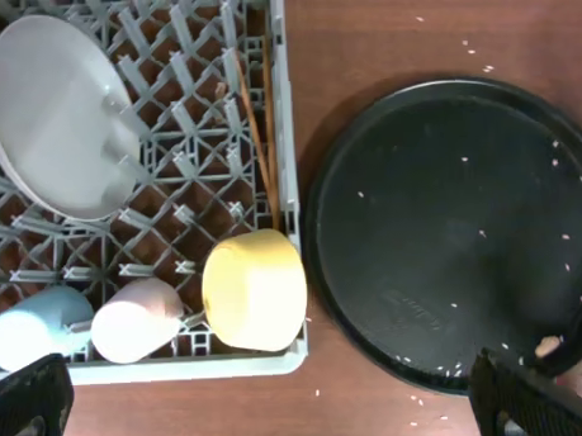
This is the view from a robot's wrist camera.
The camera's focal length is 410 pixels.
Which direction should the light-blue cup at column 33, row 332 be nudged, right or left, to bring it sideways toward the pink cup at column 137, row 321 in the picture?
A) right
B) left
A) right
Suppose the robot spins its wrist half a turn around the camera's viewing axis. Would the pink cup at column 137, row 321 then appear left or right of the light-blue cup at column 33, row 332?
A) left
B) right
A) left
